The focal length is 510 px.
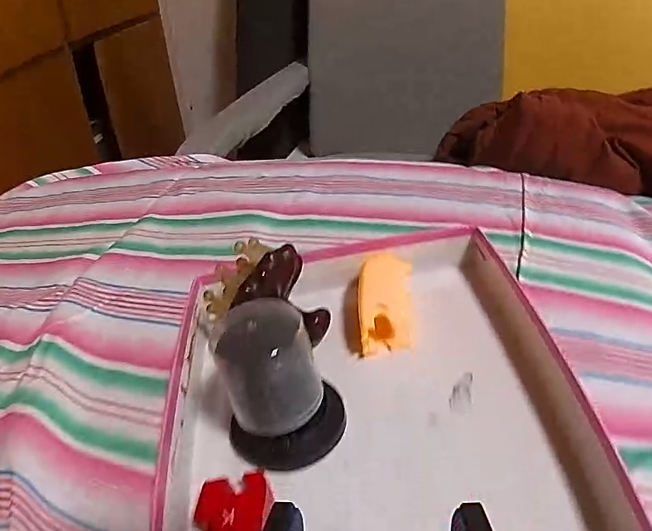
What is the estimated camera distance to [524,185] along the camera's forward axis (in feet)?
1.404

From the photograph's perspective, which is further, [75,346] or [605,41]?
[605,41]

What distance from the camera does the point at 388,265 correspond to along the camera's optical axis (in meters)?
0.300

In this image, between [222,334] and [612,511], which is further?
[222,334]

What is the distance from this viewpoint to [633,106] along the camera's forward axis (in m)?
0.561

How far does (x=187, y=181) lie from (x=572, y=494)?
46.4 cm

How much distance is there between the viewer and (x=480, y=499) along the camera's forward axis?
19.1cm

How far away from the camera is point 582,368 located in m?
0.246

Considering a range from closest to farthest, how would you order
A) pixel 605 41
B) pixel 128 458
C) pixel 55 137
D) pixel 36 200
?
pixel 128 458 < pixel 36 200 < pixel 605 41 < pixel 55 137

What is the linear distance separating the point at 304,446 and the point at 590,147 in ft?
1.274

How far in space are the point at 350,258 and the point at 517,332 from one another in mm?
116

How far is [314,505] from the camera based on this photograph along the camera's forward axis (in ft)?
0.665

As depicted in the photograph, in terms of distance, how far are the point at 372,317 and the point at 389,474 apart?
0.086 m

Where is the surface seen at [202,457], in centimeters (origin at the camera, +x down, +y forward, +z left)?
(9.2, 23.4, 6.3)

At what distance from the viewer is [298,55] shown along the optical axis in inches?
41.33

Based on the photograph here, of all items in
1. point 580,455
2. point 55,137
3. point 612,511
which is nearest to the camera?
point 612,511

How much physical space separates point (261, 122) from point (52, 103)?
51.1 centimetres

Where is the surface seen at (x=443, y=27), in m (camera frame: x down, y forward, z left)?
(-0.457, 0.868, -0.204)

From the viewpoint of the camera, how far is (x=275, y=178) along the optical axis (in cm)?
49.1

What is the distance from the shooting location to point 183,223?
0.449m

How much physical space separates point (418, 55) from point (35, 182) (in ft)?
2.258

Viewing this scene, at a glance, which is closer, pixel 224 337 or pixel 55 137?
pixel 224 337

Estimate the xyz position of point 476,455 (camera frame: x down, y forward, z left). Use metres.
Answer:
(0.084, 0.210, -0.068)
